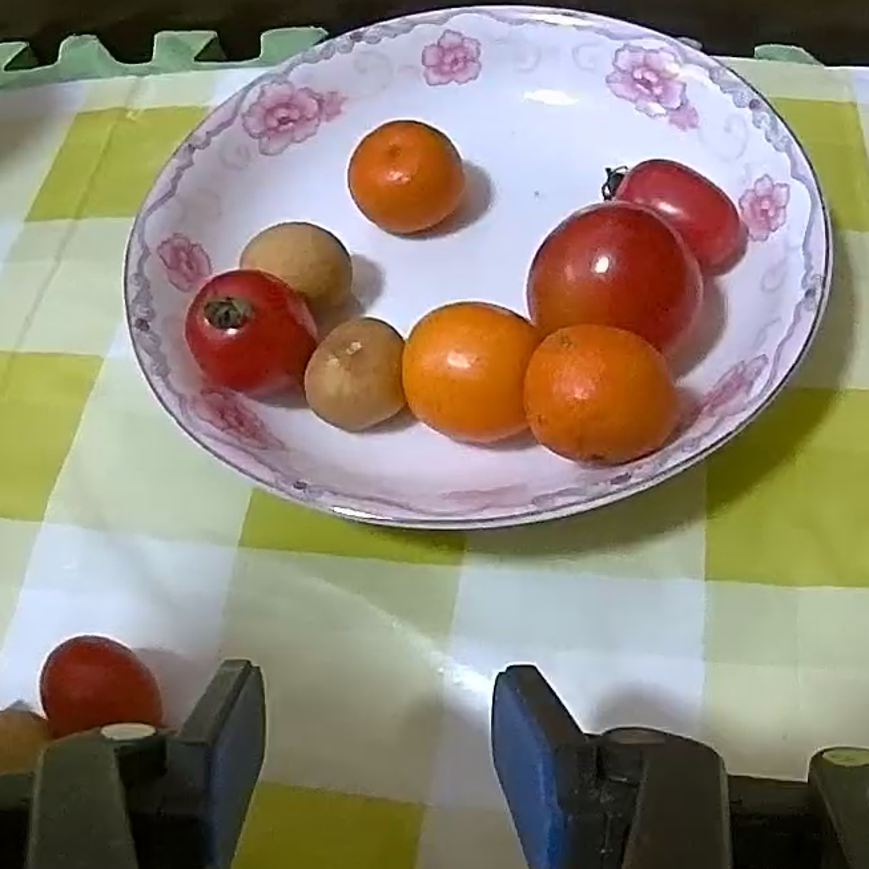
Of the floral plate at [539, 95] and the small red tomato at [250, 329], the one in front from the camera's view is the small red tomato.
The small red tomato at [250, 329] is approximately 3.1 centimetres in width.
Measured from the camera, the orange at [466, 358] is 21.9 centimetres away.
